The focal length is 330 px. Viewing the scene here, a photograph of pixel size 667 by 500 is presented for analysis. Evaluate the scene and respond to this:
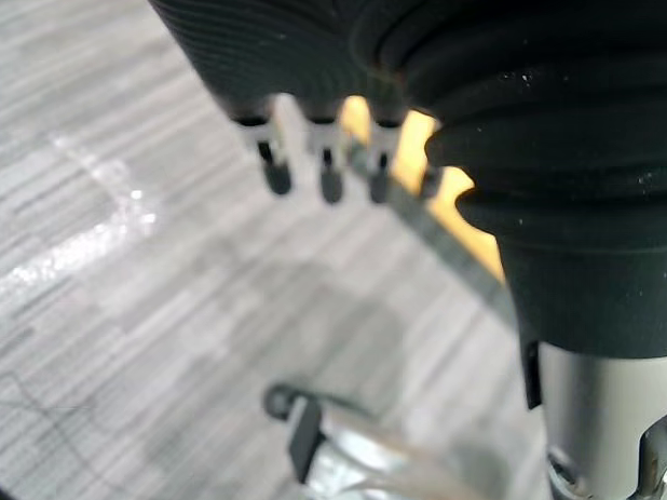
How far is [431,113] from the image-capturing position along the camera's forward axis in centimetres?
6.9

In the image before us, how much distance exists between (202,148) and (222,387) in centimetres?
43.6

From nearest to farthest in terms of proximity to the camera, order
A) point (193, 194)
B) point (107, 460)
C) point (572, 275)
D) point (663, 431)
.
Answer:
point (572, 275) → point (663, 431) → point (107, 460) → point (193, 194)

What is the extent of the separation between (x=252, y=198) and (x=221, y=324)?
237 millimetres

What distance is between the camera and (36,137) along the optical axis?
59.6 cm

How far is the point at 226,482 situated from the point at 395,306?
1.253ft

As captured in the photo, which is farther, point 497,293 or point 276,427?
point 497,293

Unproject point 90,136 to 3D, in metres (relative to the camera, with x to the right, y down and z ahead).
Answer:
(-0.439, -0.204, 0.613)

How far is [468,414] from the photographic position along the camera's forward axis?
0.560 metres

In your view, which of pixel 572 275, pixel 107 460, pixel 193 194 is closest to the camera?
pixel 572 275

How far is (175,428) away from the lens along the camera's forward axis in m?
0.479

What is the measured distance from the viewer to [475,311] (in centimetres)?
62.6

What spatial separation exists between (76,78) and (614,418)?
0.886 metres

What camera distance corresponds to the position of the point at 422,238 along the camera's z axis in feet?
2.157

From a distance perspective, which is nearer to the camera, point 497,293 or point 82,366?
point 82,366

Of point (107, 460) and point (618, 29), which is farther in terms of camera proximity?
point (107, 460)

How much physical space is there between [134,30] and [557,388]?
0.928m

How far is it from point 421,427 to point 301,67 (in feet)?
1.946

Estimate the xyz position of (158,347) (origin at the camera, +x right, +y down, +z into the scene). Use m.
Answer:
(-0.271, 0.151, 0.510)

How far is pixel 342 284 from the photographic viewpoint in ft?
1.954

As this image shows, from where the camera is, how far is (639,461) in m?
0.110

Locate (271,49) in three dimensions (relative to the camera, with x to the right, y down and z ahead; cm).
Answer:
(-1.4, -4.6, 7.8)

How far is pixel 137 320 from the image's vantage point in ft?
1.698
